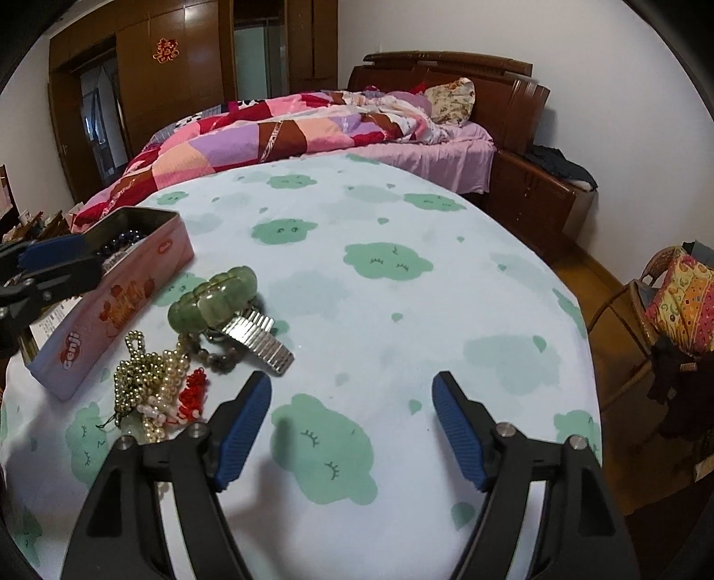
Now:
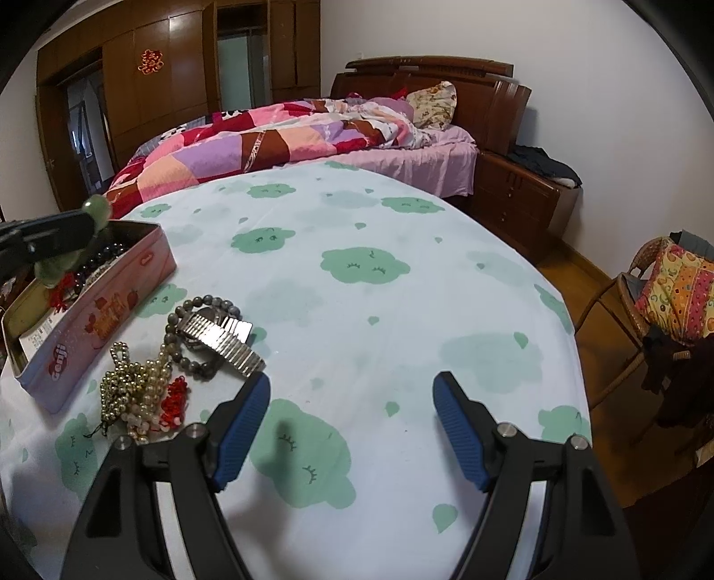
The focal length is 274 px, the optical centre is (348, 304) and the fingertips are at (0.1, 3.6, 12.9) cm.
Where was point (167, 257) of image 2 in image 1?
[185, 246]
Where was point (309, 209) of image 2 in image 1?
[331, 201]
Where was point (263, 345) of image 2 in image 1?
[286, 339]
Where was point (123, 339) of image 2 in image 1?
[139, 328]
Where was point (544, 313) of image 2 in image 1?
[562, 318]
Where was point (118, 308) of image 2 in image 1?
[134, 297]
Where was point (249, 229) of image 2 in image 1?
[270, 220]
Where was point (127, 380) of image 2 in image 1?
[143, 370]
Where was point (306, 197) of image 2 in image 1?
[328, 189]
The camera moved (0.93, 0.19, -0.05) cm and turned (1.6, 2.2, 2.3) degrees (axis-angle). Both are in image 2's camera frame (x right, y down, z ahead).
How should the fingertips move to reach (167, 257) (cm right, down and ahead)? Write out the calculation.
Match in image 1: (185, 246)
Lens distortion: too large to triangulate
Estimated depth ≈ 21.6 cm
Right of the camera ≈ -17.2 cm
Down from the camera ≈ -4.5 cm
Offset = (right, down, depth) - fingertips = (-17.2, -4.5, 21.6) - (0.1, 3.6, 12.9) = (-17.3, -8.1, 8.7) cm
Between the fingers? no
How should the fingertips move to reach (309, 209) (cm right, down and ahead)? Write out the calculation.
Match in image 1: (331, 201)
Lens distortion: small
Corrected for the turn = (331, 201) rotated by (-1.6, -2.2, -2.3) degrees = (317, 210)
Shift in x = 317 - 309 = 8 px, too small to triangulate
Estimated depth ≈ 28.8 cm
Right of the camera ≈ -4.3 cm
Down from the camera ≈ -10.6 cm
Offset = (right, down, depth) - fingertips = (-4.3, -10.6, 28.8) - (0.1, 3.6, 12.9) = (-4.4, -14.2, 15.9) cm
Between the fingers? no
